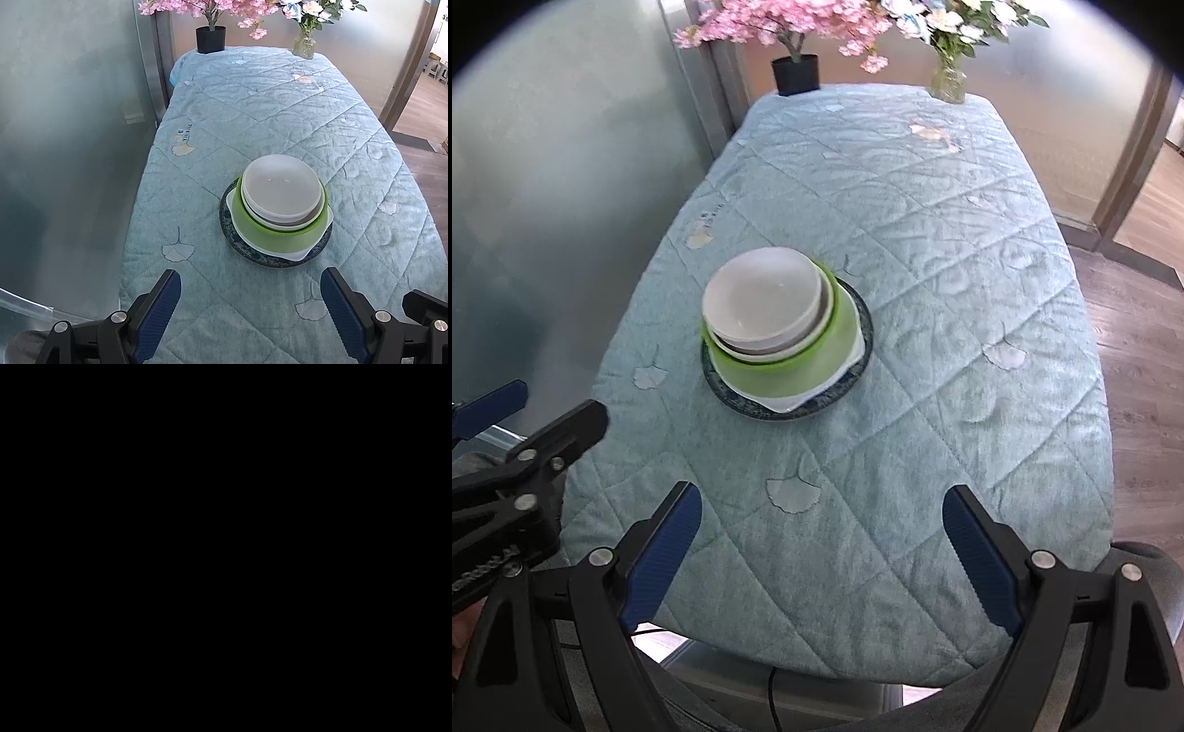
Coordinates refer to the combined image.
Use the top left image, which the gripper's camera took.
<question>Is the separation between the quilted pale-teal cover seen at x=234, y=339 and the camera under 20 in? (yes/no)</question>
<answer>yes</answer>
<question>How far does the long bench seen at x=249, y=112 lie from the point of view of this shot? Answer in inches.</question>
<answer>20.0</answer>
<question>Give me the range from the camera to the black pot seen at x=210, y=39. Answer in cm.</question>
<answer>75.4</answer>
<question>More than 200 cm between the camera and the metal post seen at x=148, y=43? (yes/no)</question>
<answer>no</answer>
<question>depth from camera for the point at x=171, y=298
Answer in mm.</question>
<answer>97</answer>
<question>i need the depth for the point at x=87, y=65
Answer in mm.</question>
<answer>616</answer>
